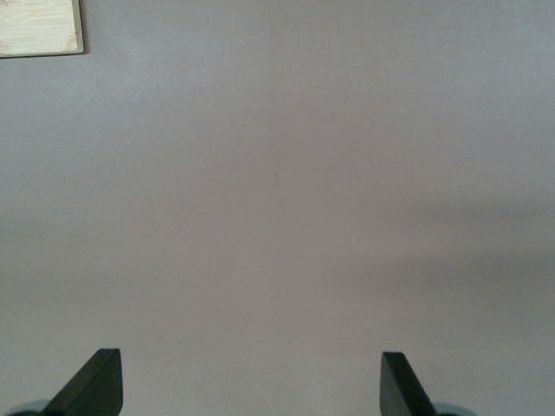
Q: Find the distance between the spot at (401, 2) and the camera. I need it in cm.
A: 51.3 cm
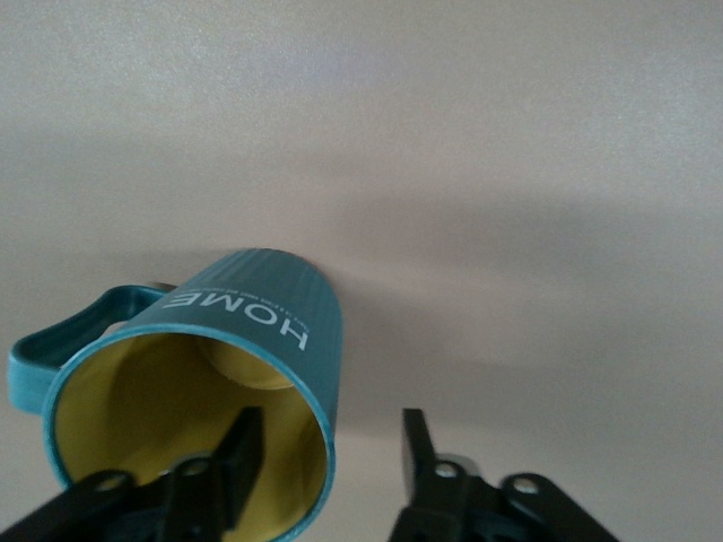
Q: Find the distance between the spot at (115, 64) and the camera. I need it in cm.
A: 18.2 cm
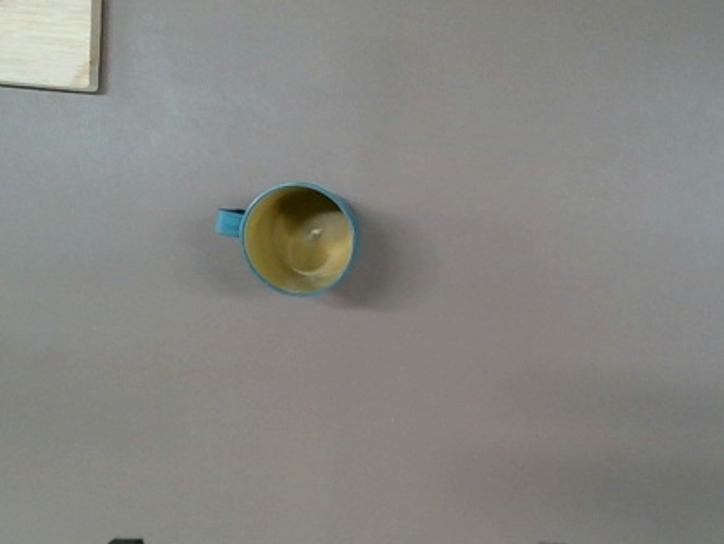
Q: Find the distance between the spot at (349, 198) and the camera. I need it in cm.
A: 57.4 cm
